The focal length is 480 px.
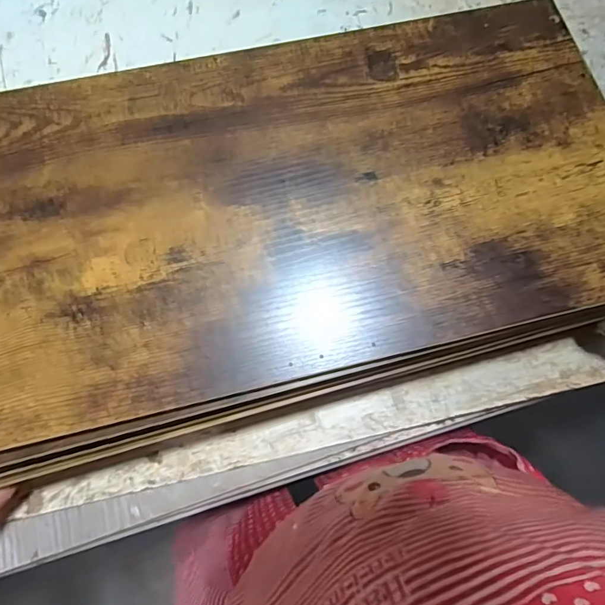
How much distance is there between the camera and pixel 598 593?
19.5cm

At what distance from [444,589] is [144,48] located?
0.571 meters

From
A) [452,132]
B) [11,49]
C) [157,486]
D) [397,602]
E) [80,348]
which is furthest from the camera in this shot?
[11,49]

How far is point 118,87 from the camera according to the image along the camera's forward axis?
0.374m

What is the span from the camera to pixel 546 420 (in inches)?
52.89

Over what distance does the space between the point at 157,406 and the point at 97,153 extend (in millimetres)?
199

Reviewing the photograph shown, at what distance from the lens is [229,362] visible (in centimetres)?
33.7

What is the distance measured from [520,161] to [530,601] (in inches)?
11.60

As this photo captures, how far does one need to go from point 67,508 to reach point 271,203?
1.024 feet

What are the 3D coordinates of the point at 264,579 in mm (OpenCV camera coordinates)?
(-24, 171, 336)

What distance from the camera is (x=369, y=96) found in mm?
377

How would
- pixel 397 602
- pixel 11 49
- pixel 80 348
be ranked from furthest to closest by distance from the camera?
pixel 11 49 → pixel 80 348 → pixel 397 602

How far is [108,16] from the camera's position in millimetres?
529

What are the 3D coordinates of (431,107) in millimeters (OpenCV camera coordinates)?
(108, -165, 376)

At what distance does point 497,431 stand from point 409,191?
4.021 ft

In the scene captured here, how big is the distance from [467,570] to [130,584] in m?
1.314

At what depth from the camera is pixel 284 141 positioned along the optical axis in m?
0.367

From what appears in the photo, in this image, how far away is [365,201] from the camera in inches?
14.16

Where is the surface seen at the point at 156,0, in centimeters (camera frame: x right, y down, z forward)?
(-17.9, -37.1, 53.3)

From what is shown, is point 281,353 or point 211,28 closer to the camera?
point 281,353

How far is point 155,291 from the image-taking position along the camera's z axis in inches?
13.49

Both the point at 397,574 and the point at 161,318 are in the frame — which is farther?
the point at 161,318
